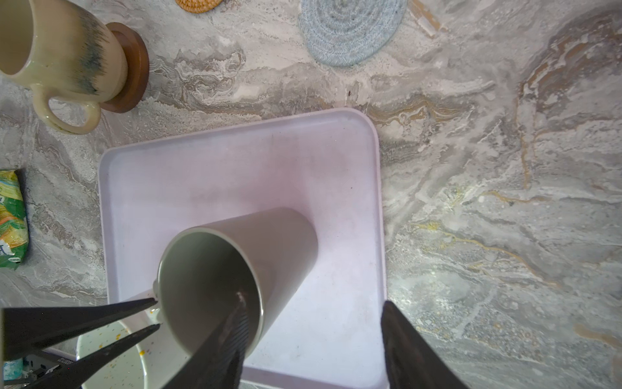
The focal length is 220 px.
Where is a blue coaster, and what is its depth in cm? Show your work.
Pixel: (346, 29)
Edge pixels: (302, 33), (393, 33)
Span in the image = 393 - 302 = 91 px
Actual span ≈ 8.8 cm
Depth = focal length × actual span / span in the image = 220 × 8.8 / 91 = 21.3 cm
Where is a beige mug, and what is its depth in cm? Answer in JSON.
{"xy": [61, 53], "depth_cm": 22.0}
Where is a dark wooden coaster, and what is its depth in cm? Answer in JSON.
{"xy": [124, 101], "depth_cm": 29.5}
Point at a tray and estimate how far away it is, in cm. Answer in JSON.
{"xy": [303, 162], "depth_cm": 23.1}
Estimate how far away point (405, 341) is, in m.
0.08
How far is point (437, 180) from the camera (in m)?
0.20
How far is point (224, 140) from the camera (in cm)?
25.9
